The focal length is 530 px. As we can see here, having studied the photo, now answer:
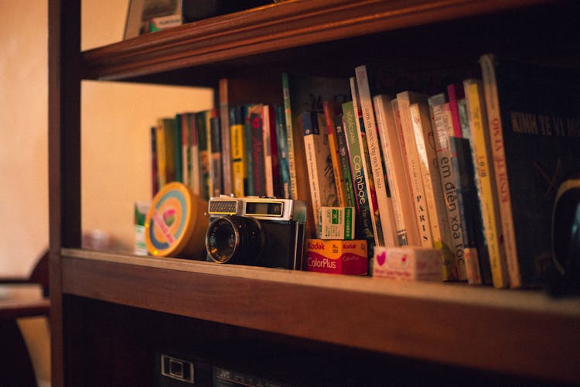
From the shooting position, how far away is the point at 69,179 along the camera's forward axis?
1.08m

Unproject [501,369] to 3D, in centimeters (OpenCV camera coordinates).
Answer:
(21, 17, 52)

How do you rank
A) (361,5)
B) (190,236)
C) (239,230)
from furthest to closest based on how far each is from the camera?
(190,236) → (239,230) → (361,5)

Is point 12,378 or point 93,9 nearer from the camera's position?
point 12,378

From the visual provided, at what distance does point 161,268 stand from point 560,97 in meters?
0.66

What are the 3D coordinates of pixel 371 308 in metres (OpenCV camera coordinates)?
(0.10, 0.13, 0.62)

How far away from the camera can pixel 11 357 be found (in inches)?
57.5

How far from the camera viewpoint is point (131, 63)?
1019 millimetres

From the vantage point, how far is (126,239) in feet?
6.44

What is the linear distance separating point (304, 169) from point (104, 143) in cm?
135

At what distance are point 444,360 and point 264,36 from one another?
1.72 ft

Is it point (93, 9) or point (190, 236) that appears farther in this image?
point (93, 9)

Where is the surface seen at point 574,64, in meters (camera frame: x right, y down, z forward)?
(0.46, -0.21, 0.87)

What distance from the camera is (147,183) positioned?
1.89 metres

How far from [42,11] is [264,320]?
2.10 meters

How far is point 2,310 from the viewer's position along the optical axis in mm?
1470

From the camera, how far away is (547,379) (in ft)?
1.64

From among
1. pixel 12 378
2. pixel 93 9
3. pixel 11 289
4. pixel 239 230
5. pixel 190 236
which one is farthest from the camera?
pixel 11 289

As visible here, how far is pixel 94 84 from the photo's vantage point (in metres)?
2.07

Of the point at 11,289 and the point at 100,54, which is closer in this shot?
the point at 100,54

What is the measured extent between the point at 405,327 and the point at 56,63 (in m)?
0.88

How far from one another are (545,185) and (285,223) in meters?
0.38

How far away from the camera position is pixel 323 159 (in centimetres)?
90
